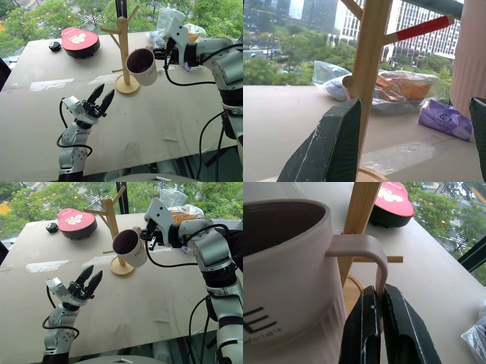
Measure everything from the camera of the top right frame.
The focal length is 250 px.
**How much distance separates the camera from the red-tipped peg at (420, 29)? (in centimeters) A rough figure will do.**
21

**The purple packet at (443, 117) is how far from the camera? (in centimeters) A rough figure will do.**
56

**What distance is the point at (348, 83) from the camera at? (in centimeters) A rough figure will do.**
23

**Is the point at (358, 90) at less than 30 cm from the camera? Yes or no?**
yes

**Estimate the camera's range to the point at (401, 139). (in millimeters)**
486

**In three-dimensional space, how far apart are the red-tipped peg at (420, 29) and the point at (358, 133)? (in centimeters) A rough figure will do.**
14

